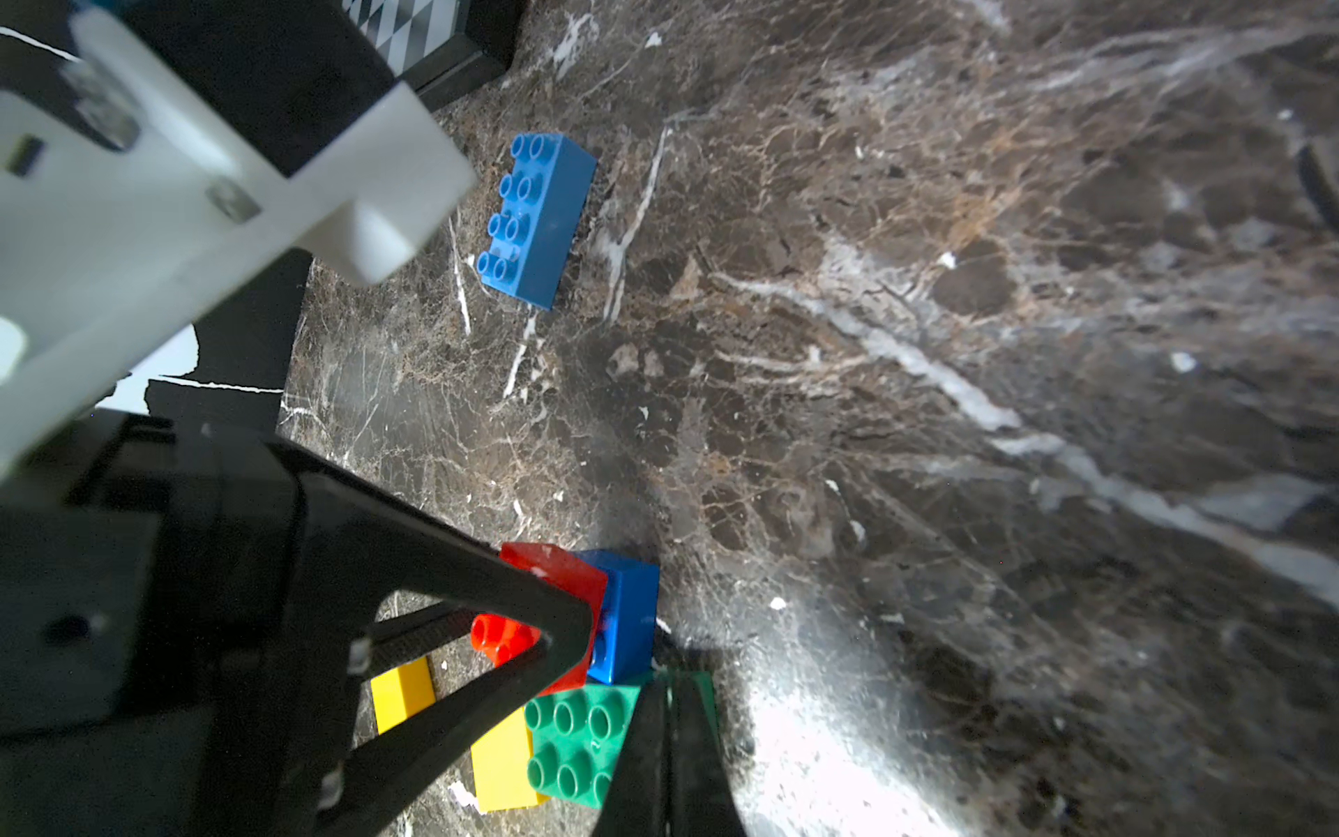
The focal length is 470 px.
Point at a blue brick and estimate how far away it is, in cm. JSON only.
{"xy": [546, 187], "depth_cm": 19.3}
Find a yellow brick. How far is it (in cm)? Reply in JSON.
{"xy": [402, 690], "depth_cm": 23.1}
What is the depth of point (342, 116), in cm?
8.3
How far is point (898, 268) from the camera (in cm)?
12.0
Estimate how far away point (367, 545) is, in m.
0.077
